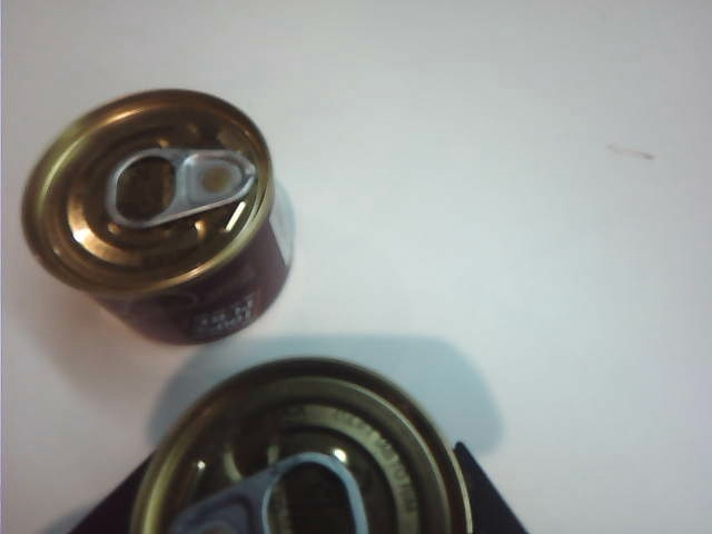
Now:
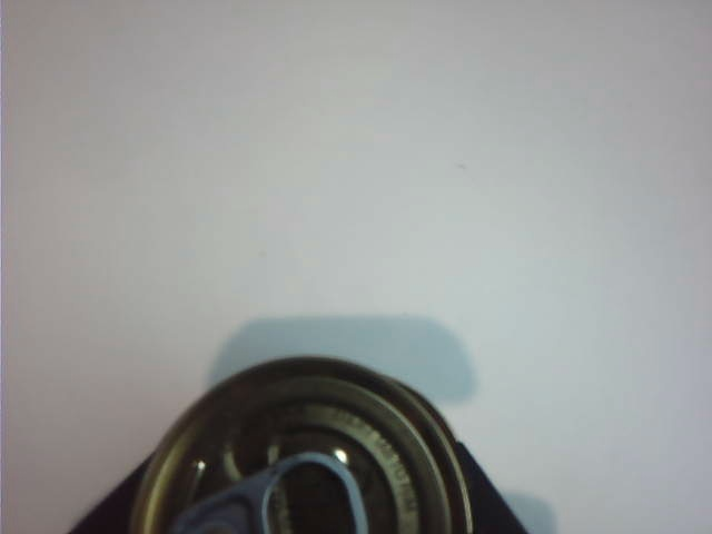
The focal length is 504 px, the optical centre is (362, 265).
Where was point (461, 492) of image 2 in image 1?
on the gripper
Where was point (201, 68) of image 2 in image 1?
out of view
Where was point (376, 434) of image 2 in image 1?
moved
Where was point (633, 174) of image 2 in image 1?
out of view
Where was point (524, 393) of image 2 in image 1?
[368, 164]
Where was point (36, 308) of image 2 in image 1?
out of view
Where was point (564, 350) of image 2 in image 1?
[408, 125]
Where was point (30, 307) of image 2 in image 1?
out of view
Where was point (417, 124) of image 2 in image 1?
out of view
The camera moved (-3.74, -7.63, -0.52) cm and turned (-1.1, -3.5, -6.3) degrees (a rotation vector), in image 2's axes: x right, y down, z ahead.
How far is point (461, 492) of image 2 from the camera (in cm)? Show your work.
In image 1: it moves with the camera, so can't triangulate
Estimated depth ~ 8.6 cm
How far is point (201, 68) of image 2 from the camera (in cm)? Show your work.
In image 1: out of view, so can't triangulate
Estimated depth ~ 23.4 cm
